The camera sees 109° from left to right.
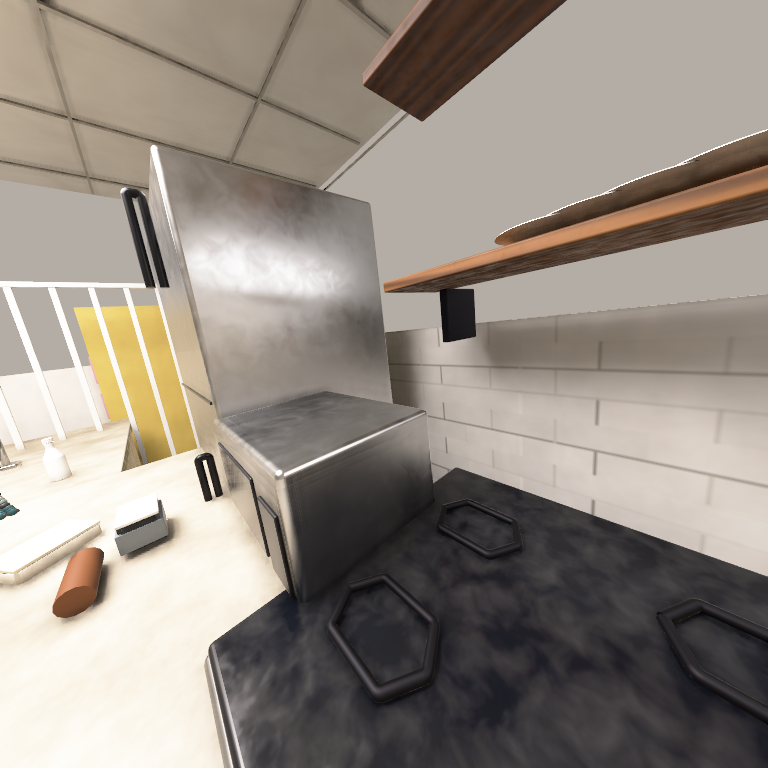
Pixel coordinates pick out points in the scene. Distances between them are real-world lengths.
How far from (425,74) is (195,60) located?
4.377 feet

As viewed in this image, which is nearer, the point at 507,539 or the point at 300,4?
the point at 507,539

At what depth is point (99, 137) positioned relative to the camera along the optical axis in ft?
5.406

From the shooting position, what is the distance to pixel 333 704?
32.5 centimetres

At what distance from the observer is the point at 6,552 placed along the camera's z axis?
2.146 feet

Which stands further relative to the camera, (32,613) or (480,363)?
(480,363)

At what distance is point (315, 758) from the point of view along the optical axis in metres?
0.285

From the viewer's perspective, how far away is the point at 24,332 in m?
1.609

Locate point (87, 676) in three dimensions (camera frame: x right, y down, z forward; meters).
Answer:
(-0.449, 0.443, 0.410)

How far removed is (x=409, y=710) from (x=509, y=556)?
27.8cm

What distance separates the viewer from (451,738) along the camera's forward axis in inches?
11.33

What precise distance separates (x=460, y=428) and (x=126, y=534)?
116.8cm

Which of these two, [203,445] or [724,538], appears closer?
[724,538]

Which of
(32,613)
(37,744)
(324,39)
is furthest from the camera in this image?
(324,39)

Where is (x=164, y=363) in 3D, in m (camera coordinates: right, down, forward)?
(-1.997, -0.186, 2.465)

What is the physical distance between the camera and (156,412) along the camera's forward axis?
8.049 feet

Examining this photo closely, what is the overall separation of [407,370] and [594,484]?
89.7 cm

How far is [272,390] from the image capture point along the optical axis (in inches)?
33.09

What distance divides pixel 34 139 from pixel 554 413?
124.58 inches

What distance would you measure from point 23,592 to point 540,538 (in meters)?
1.086

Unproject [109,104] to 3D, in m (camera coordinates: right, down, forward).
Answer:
(-1.462, -1.489, 1.443)

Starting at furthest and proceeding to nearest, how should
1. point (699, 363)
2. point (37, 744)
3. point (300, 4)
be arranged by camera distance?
1. point (300, 4)
2. point (699, 363)
3. point (37, 744)

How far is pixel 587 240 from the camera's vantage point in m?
0.467
